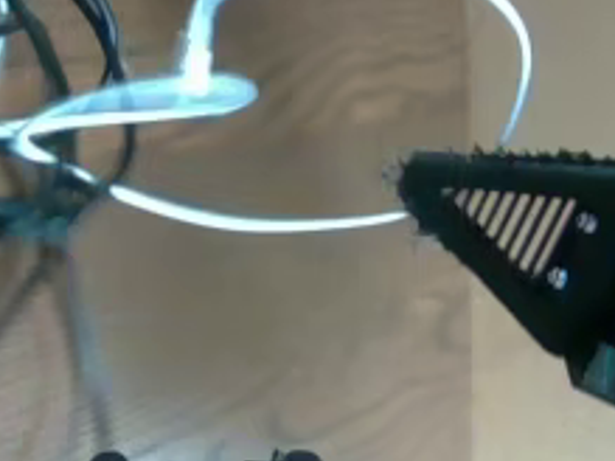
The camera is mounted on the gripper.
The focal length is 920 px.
Input: From where the camera is, is point (571, 119) the more distant one compared to point (256, 209)?
Output: yep
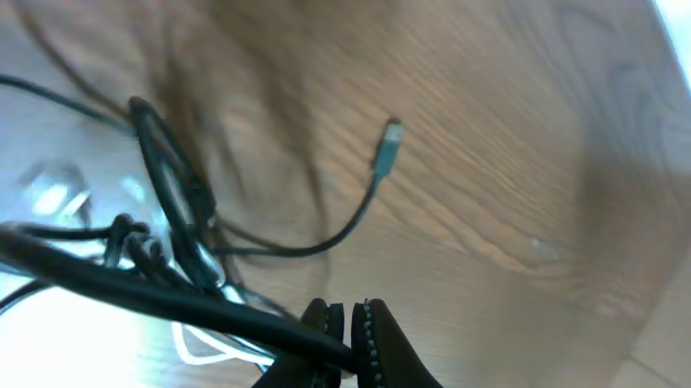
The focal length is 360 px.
Input: From where the camera is, is point (50, 108) the more distant one compared to point (501, 236)?
Output: nope
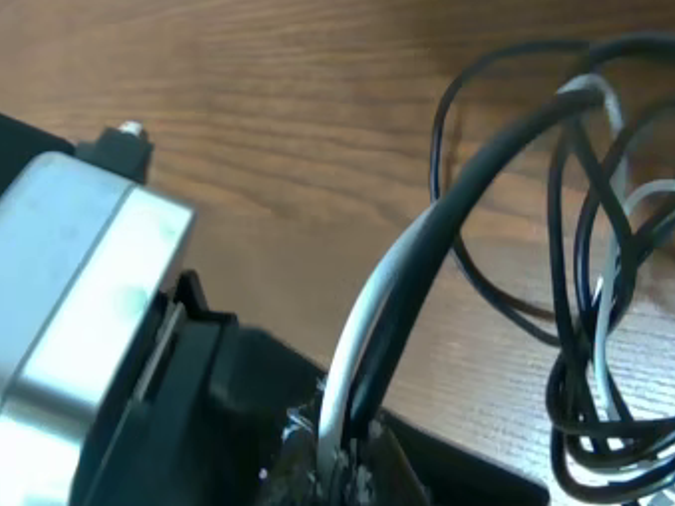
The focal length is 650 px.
Input: From where the camera is, is point (666, 186) the more distant one compared to point (273, 24)?
Output: nope
